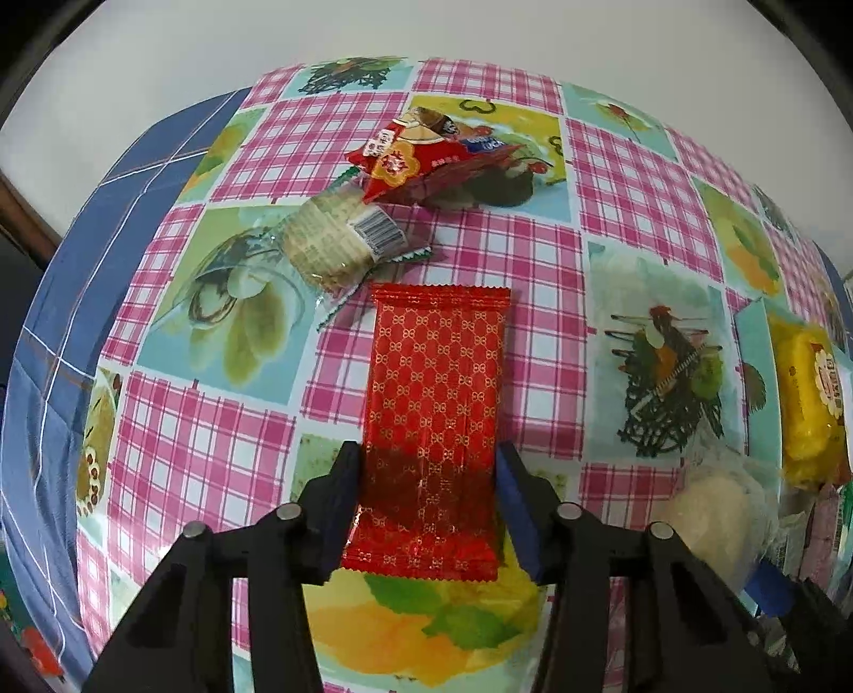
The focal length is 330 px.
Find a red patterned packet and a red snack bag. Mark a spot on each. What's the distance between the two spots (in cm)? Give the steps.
Red patterned packet: pixel (425, 516), depth ≈ 11.0 cm
Red snack bag: pixel (421, 155), depth ≈ 11.7 cm
Difference across the image ≈ 14.3 cm
Depth difference = 11.7 - 11.0 = 0.7 cm
Distance = √(difference across the image² + depth difference²) = √(14.3² + 0.7²) = 14.3 cm
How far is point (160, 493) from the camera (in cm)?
11.7
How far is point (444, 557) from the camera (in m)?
0.10
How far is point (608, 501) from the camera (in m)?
0.12
